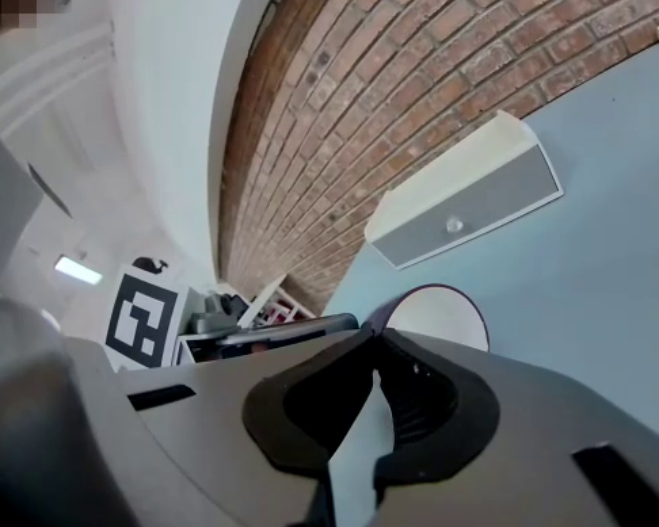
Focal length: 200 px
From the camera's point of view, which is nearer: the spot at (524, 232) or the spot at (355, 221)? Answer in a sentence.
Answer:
Comparing the spot at (524, 232) with the spot at (355, 221), the nearer to the camera is the spot at (524, 232).
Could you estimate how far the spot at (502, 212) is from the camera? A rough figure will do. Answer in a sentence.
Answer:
The spot at (502, 212) appears at a camera distance of 16 cm.
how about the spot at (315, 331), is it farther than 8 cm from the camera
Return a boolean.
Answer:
true
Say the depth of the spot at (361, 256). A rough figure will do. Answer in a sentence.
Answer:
The depth of the spot at (361, 256) is 49 cm.
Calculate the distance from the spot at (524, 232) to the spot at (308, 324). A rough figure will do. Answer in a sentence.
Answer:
distance from the spot at (524, 232) to the spot at (308, 324) is roughly 22 cm
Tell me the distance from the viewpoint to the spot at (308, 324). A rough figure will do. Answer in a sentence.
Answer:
In this image, the depth of the spot at (308, 324) is roughly 16 cm.
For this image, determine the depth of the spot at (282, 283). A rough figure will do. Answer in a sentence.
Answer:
The spot at (282, 283) is at a depth of 192 cm.
